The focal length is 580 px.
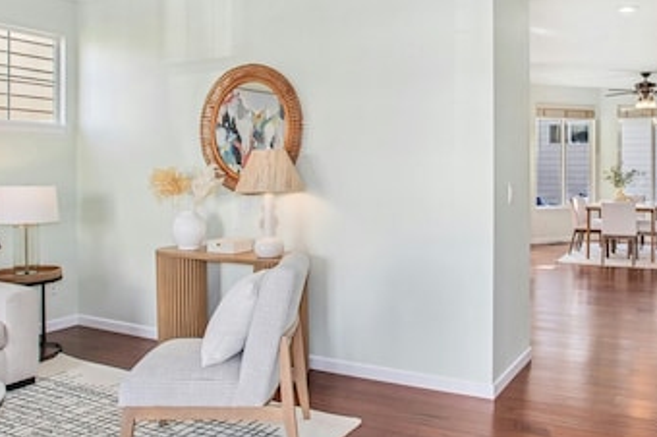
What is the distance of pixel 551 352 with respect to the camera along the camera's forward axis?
4038 millimetres

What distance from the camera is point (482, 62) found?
3241mm

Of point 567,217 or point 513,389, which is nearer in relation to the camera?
point 513,389

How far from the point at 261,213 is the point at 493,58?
76.2 inches

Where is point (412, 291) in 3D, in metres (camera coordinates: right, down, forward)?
(0.53, 0.45, 3.59)

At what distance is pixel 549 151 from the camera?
9.61 m

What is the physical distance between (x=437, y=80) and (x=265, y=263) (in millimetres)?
1549

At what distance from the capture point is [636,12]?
4960mm

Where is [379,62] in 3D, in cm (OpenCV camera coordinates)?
(33, -98, 362)

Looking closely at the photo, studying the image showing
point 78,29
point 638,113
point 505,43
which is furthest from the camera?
point 638,113

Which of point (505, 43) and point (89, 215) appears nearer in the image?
point (505, 43)

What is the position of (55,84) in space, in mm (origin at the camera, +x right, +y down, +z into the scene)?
(-2176, -1115, 5248)

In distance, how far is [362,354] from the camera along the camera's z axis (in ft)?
12.6

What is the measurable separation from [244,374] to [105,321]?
3.04 m

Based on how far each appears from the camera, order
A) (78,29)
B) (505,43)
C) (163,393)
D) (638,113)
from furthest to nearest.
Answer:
(638,113)
(78,29)
(505,43)
(163,393)

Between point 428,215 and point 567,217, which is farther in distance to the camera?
point 567,217

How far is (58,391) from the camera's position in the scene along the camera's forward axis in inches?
149

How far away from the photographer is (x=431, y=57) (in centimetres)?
341

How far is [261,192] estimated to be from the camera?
149 inches

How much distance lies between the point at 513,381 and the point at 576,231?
18.6 feet

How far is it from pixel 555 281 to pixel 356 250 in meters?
3.65

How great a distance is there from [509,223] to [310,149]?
141 centimetres

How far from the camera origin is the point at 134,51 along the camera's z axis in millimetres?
4907
